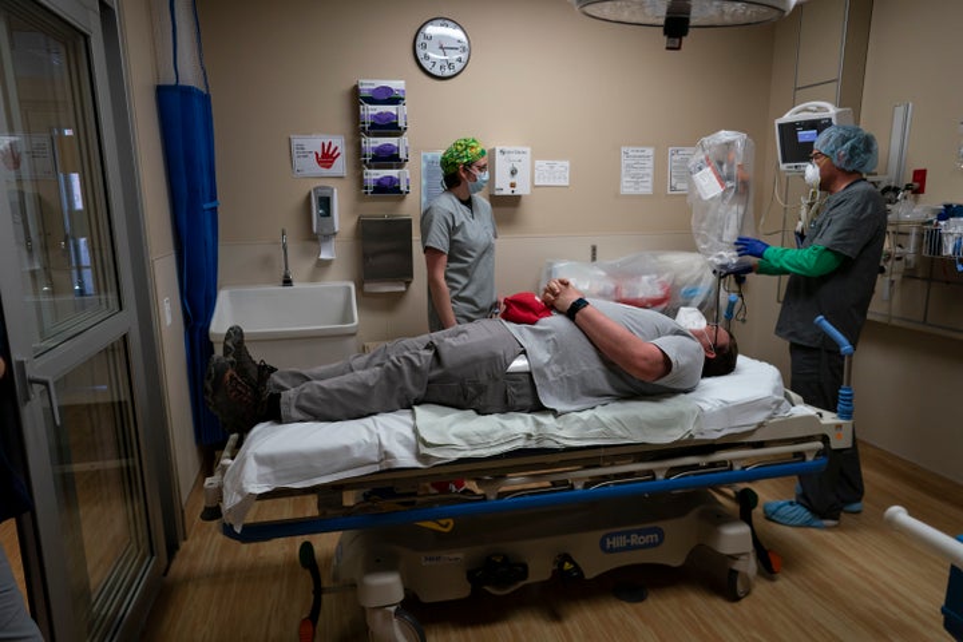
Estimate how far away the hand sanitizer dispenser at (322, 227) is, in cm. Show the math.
Endpoints: (323, 185), (327, 261)
Real size ≈ 37.6 cm
Apparent size = √((327 - 323)² + (261 - 185)²) = 76 px
Focal length ≈ 650 px
Depth = focal length · real size / apparent size = 650 · 37.6 / 76 = 321.6 cm
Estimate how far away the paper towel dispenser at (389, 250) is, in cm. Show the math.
Endpoints: (385, 215), (385, 293)
Real size ≈ 39.7 cm
Apparent size = 293 - 215 = 78 px
Depth = focal length · real size / apparent size = 650 · 39.7 / 78 = 330.8 cm
